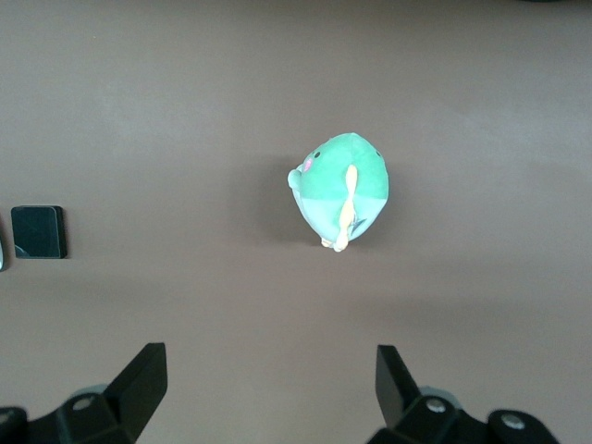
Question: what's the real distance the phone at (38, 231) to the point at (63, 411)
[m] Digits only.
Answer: 0.574

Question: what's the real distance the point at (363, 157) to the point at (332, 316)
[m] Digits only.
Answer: 0.305

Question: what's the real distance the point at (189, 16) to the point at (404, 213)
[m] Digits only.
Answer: 0.444

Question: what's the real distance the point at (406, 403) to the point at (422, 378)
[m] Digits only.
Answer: 0.562

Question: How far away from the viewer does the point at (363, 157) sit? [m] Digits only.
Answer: 0.386

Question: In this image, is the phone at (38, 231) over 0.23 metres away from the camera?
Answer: yes

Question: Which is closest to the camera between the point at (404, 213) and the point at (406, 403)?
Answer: point at (406, 403)

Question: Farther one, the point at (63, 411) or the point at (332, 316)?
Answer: point at (332, 316)

